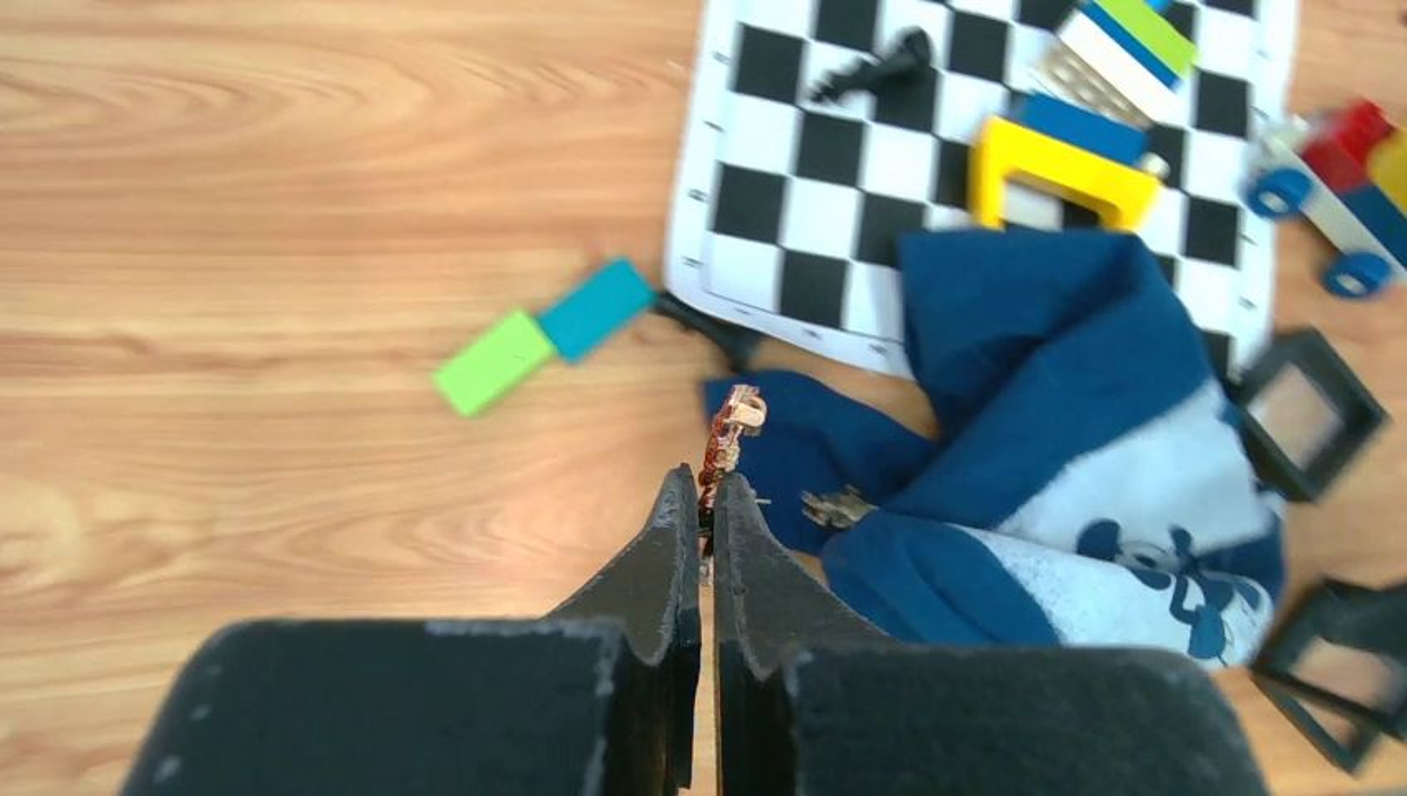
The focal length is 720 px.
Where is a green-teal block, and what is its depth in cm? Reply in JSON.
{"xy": [538, 337], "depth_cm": 31.8}
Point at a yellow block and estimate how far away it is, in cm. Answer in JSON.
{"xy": [1062, 166], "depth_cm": 35.2}
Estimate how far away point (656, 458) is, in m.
0.345
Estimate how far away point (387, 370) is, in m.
0.331
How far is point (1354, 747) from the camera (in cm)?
38.1
